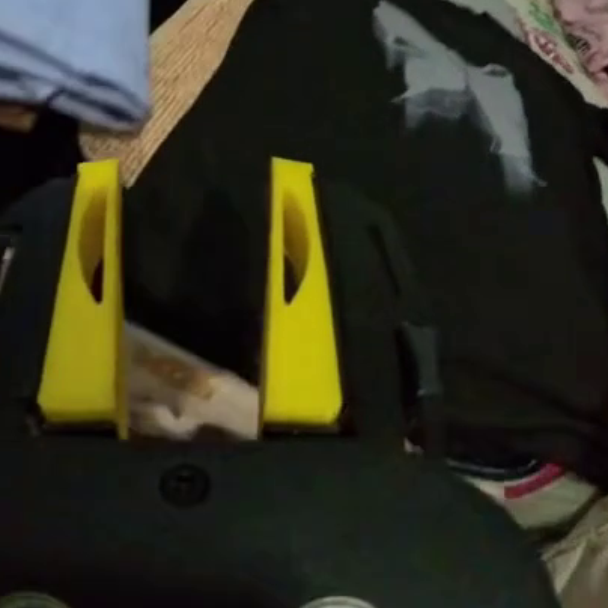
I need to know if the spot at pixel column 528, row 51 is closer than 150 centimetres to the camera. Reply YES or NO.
YES
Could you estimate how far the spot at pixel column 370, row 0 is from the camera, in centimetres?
~48.1 centimetres
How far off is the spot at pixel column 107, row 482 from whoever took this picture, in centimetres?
~5.4 centimetres
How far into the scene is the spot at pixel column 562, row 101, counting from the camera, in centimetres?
~63.3 centimetres
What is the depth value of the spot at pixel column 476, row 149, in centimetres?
~43.6 centimetres
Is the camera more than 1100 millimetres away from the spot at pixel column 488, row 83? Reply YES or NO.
NO
